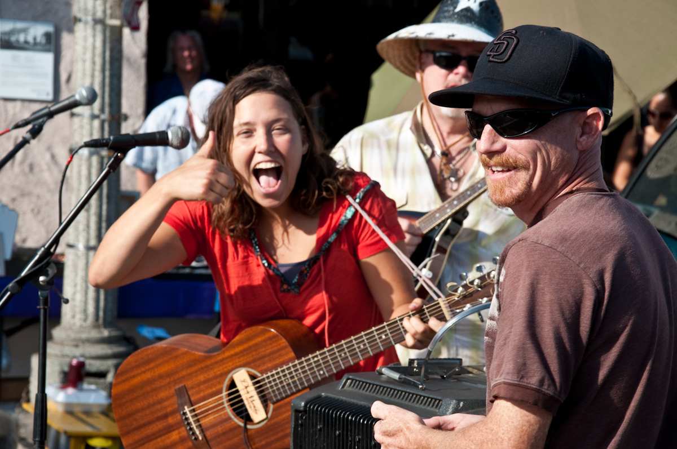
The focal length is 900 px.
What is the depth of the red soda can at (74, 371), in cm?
457.8
